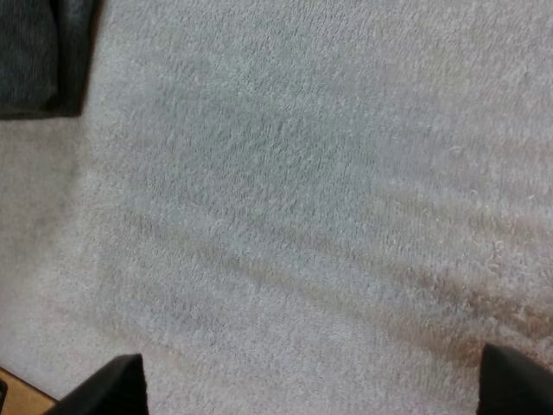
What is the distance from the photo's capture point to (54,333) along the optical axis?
426mm

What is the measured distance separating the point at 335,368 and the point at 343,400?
1.9 cm

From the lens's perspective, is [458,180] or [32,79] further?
[32,79]

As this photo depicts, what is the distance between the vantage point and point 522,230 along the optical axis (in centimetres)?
28.3

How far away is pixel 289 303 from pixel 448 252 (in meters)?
0.104

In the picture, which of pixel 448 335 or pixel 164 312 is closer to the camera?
pixel 448 335

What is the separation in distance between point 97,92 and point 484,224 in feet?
1.068

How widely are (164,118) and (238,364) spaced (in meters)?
0.192

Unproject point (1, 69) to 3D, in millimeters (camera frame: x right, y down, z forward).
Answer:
(-233, -121, 439)

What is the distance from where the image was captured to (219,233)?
0.369 m

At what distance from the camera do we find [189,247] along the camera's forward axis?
0.379 meters

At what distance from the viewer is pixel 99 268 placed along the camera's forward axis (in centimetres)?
41.4

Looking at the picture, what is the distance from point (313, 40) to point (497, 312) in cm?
20.8

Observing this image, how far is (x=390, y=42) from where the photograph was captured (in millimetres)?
331

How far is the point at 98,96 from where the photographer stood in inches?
17.44

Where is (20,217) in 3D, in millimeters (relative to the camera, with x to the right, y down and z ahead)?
(-230, 2, 465)

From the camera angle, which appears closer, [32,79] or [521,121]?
[521,121]

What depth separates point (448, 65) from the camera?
313 mm

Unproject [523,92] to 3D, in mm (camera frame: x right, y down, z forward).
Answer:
(132, -68, 292)

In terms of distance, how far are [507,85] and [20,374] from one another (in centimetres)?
42.2

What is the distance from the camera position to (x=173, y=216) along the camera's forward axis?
38.9cm
